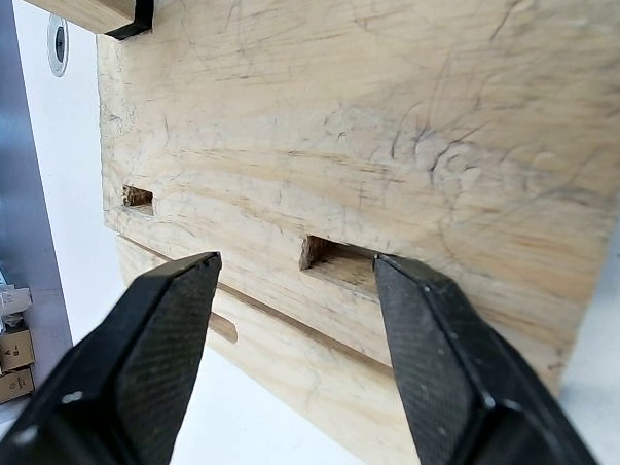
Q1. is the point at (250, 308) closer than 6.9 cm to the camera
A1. no

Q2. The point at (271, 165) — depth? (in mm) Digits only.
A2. 115

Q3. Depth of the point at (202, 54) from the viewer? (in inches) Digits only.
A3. 5.2

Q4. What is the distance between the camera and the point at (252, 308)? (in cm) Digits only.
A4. 13.4

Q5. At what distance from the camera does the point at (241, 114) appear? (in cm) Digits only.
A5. 12.3

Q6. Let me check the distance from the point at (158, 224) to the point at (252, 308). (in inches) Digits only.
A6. 3.0

